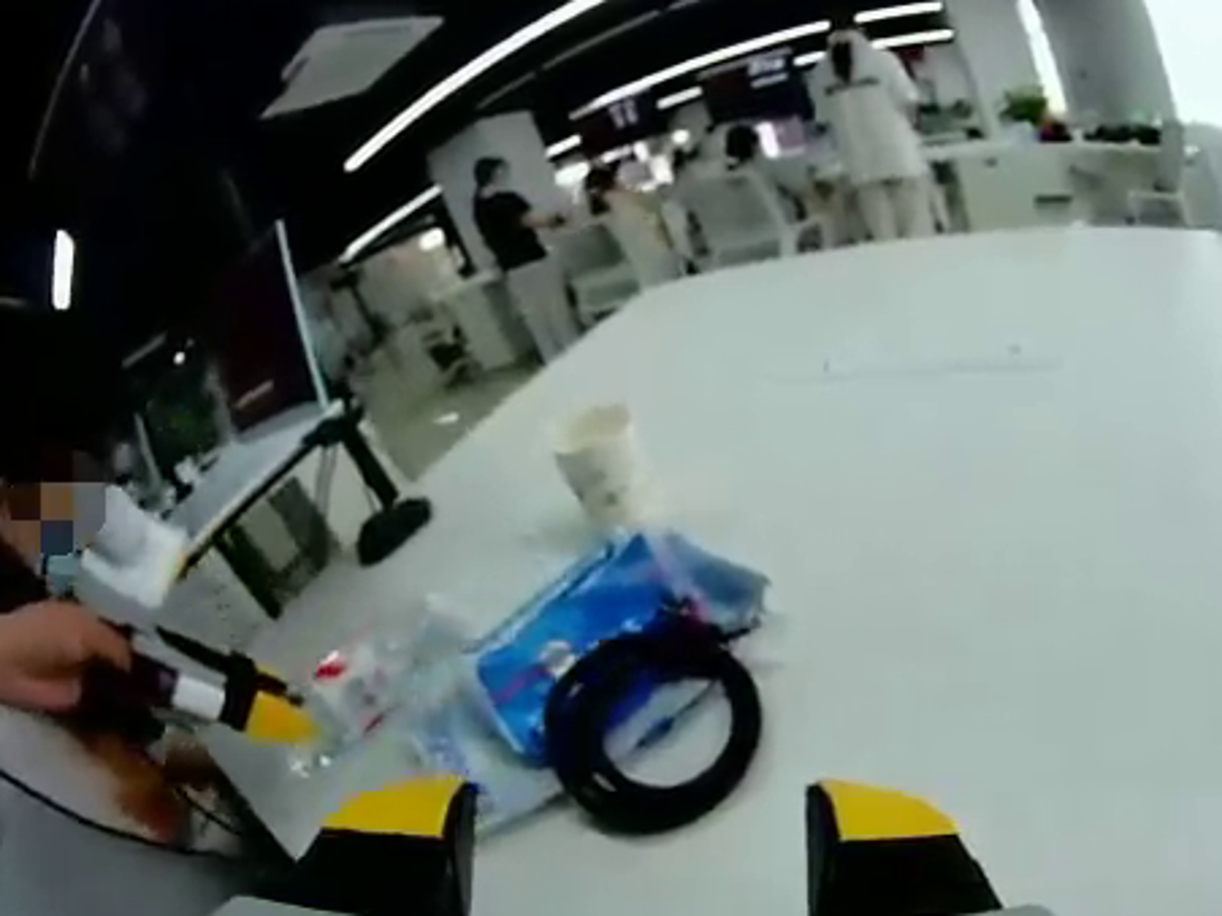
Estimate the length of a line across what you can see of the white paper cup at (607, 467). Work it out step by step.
Physical size ≈ 5.4 cm
Edge pixels: (567, 479), (640, 458)
Size in pixels = sqrt((640 - 567)^2 + (479 - 458)^2) = 76 px
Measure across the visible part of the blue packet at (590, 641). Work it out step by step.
Physical size ≈ 15.5 cm
Edge pixels: (487, 712), (716, 557)
Size in pixels = sqrt((716 - 487)^2 + (712 - 557)^2) = 277 px
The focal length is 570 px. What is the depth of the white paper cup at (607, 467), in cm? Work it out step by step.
Depth = focal length * physical size / size in pixels = 570 * 5.4 / 76 = 40.5 cm
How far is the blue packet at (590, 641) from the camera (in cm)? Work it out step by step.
Depth = focal length * physical size / size in pixels = 570 * 15.5 / 277 = 31.9 cm
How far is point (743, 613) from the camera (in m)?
0.296
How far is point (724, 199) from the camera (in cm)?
246.9
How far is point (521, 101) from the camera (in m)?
4.263
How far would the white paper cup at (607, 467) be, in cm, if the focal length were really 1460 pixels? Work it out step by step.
Depth = focal length * physical size / size in pixels = 1460 * 5.4 / 76 = 103.7 cm
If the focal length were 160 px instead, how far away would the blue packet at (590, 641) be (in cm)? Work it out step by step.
Depth = focal length * physical size / size in pixels = 160 * 15.5 / 277 = 9.0 cm
